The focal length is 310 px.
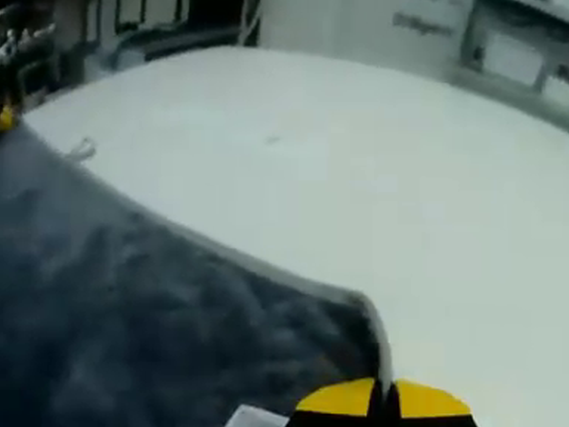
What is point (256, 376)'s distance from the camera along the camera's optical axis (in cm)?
11.5

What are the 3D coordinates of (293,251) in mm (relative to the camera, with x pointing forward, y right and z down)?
(177, 5, 22)

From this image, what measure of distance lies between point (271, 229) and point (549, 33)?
244.7cm

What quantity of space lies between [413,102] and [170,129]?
1.191ft

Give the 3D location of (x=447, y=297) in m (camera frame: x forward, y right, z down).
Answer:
(0.146, 0.085, 0.045)

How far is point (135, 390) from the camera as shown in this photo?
0.108m

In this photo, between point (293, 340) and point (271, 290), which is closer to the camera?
point (293, 340)

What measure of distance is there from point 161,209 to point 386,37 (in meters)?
2.415

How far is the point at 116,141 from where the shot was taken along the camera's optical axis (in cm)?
31.8

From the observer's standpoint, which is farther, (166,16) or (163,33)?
(166,16)

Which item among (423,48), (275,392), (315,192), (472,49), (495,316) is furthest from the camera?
(423,48)

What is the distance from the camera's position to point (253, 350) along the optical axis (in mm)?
126

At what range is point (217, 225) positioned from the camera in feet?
0.648

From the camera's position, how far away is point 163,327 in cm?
13.6

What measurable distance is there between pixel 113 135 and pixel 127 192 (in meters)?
0.156

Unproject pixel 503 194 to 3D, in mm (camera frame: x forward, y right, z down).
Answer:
(236, 196, -21)

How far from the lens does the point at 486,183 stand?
249 mm

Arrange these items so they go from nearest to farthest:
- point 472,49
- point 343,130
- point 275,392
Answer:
point 275,392 → point 343,130 → point 472,49

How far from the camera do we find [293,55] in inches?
30.92

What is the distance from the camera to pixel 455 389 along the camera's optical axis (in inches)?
4.10

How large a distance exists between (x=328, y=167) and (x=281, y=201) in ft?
0.208

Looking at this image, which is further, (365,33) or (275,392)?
(365,33)
